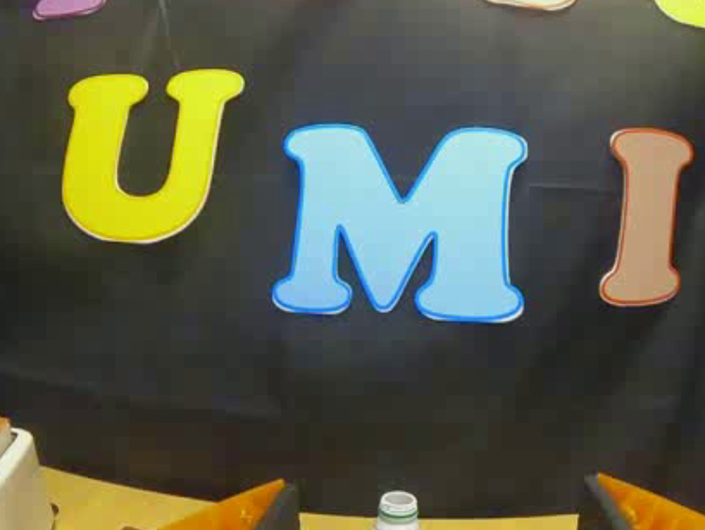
Give me the depth of point (x=631, y=282). Give it in centimeters. Tell me briefly. About 71.3 cm from the camera.
What's the distance from my viewpoint to point (x=700, y=411)? Give it in centimeters. Tell me briefly. Around 71.3 cm.
Point (x=159, y=375) is less than 60 cm from camera, true? no
Check whether the distance from the camera to point (x=140, y=114) exceeds 120 cm. no
